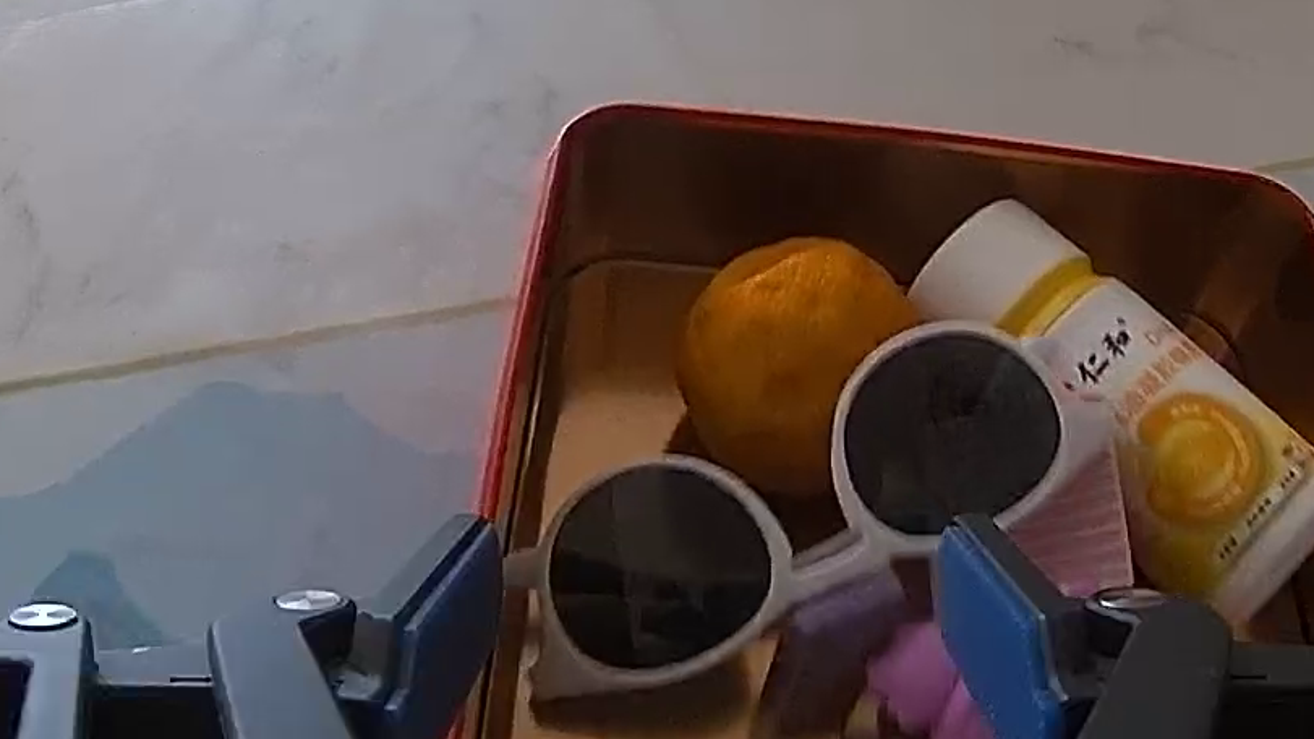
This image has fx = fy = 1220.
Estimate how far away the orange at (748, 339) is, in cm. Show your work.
Physical size ≈ 3.5 cm
Edge pixels: (688, 309), (842, 388)
Size in the image = √((842 - 688)² + (388 - 309)²) = 173 px
Distance from the camera = focal length · physical size / size in the image = 1220 · 3.5 / 173 = 24.7 cm
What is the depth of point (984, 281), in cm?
25.5
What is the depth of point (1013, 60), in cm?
38.7
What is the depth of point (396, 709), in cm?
10.1
